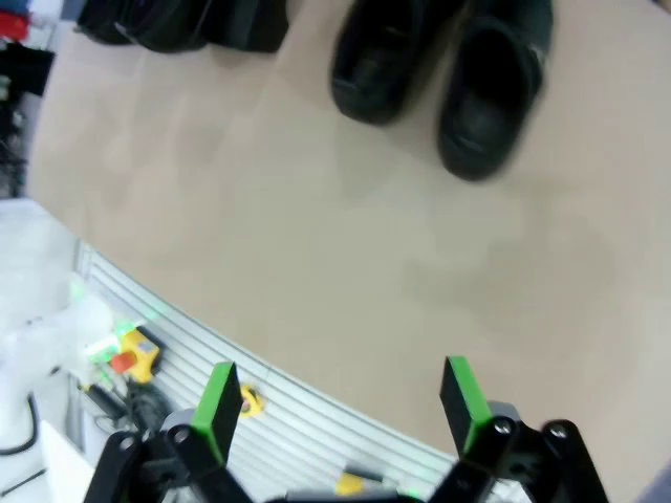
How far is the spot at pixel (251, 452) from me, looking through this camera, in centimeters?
approx. 67.7 cm
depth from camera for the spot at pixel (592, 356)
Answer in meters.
approx. 0.337 m
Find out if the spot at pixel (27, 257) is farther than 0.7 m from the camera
yes
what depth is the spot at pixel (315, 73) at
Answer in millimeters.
approx. 382 mm
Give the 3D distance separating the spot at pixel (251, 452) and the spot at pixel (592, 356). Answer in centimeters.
approx. 62.8 cm
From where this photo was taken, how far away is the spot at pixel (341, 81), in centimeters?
approx. 28.2 cm
